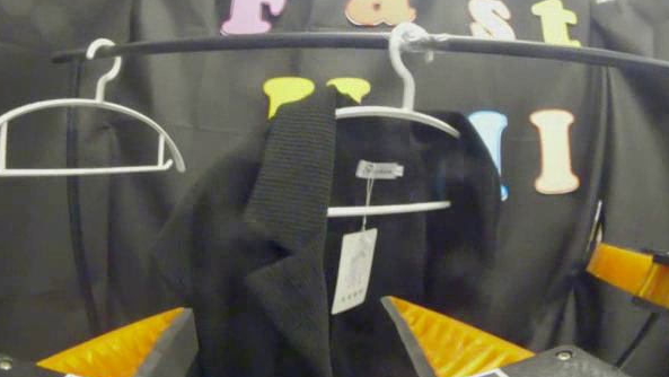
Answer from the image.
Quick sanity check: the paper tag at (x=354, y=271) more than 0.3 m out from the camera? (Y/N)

Y.

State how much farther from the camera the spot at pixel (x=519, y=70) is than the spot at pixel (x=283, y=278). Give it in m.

About 0.754 m.

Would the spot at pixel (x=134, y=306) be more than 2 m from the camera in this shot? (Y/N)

N.

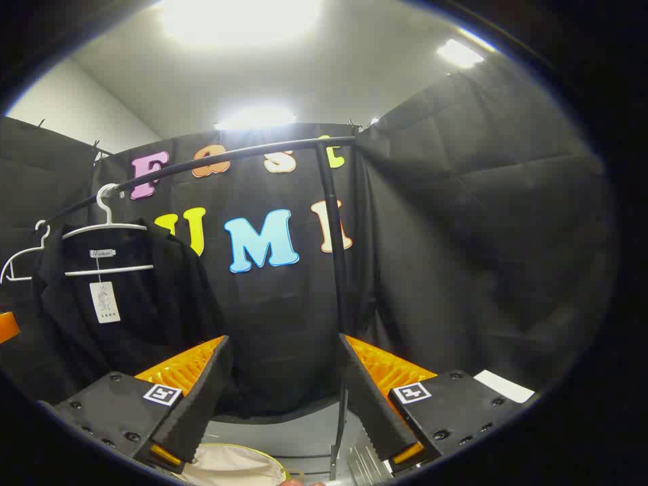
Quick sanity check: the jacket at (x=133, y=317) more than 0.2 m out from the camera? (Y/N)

Y.

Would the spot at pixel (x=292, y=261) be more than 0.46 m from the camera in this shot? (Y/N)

Y.

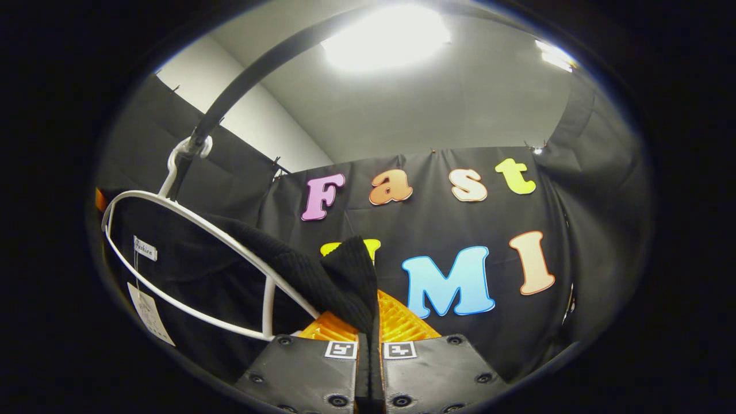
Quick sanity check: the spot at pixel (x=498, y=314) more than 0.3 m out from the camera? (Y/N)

Y.

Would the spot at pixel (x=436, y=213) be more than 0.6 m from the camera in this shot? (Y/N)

Y.

